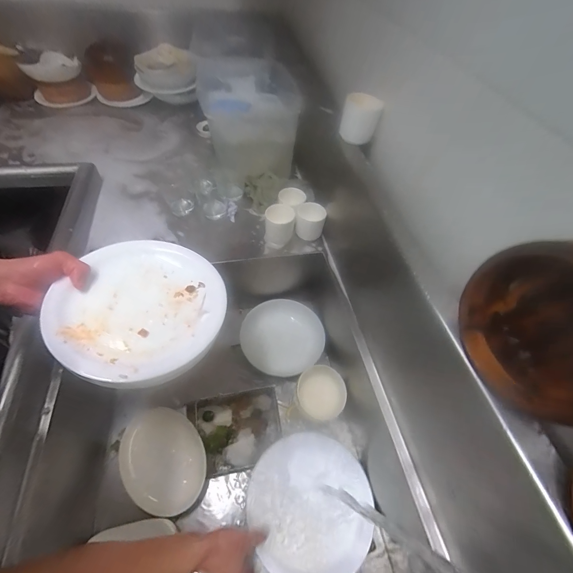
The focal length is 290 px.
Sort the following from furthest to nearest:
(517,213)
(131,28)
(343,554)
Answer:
(131,28), (343,554), (517,213)

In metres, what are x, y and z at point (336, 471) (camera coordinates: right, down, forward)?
(0.098, 0.367, 0.582)

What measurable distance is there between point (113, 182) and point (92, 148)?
0.759 ft

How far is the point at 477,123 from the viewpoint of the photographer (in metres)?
0.35

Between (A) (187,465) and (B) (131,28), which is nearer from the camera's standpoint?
(A) (187,465)

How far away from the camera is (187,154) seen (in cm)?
88.9

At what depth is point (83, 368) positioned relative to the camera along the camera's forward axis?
0.35 m

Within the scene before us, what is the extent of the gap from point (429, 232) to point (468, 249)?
7.7cm

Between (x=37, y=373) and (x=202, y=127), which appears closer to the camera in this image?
(x=37, y=373)

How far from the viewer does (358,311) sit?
663 millimetres

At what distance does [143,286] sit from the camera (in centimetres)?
44.8

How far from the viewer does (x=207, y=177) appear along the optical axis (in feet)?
2.63

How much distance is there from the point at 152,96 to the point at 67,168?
58.4 cm

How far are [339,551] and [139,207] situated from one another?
0.84m

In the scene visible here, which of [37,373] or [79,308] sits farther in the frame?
[37,373]

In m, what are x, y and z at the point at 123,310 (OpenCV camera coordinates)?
(-0.232, 0.034, 0.420)

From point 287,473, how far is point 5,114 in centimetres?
139.9

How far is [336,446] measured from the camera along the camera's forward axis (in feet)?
2.00

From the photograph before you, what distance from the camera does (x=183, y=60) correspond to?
103.9cm

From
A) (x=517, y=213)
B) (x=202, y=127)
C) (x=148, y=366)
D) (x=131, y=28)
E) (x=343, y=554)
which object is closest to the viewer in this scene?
(x=148, y=366)

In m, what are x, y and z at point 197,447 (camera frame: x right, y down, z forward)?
(-0.180, 0.325, 0.594)

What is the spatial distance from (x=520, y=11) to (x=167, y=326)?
0.45 m

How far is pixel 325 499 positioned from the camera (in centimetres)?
55.0
